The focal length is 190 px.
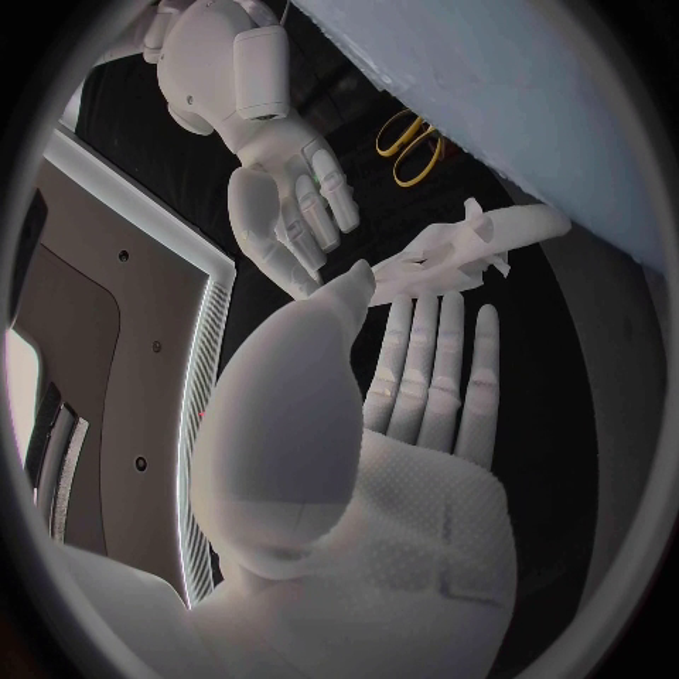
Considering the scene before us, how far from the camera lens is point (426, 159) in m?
0.195

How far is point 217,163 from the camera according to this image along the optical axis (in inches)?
31.82

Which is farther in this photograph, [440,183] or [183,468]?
[183,468]

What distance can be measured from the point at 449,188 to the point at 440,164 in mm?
35

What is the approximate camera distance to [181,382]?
0.950 m

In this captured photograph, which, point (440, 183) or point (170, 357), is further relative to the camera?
point (170, 357)

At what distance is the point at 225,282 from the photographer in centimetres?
125.7

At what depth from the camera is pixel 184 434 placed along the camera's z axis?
35.41 inches

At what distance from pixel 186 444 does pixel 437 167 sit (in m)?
1.465

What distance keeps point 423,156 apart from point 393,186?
0.053m

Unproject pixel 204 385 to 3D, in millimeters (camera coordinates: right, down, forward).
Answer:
(-902, 235, 1058)

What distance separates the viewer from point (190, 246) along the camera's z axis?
1.037 m

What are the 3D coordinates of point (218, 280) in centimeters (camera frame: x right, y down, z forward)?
(-90.1, -34.6, 120.8)

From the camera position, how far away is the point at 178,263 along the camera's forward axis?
0.970 metres

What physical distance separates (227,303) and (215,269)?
0.223 metres

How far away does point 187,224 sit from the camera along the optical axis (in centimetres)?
102.1
